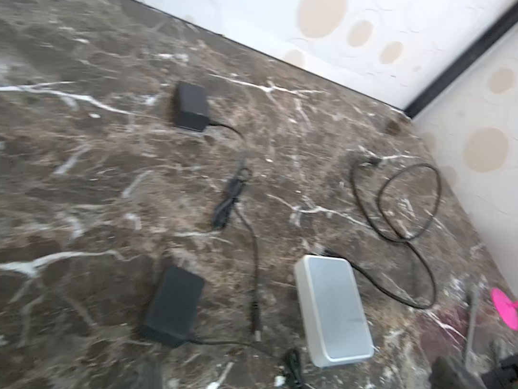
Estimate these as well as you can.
Operator: Of the two objects the white box at (340,343) and the black box at (168,323), which is shorter lengthwise in real life?
1. the white box 2. the black box
Robot: 2.
Operator: Could you check if the black box at (168,323) is to the left or right of the white box at (340,343) in this image?
1. left 2. right
Robot: 1.
